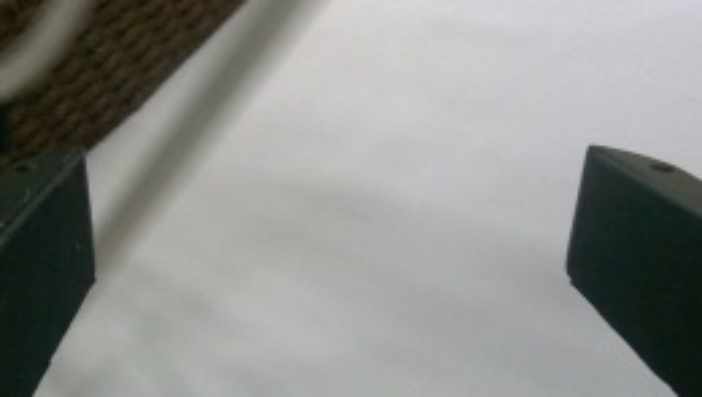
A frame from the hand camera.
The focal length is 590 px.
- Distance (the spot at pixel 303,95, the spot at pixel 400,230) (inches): 5.0
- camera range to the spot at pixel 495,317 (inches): 10.1
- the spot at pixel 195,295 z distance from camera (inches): 11.8
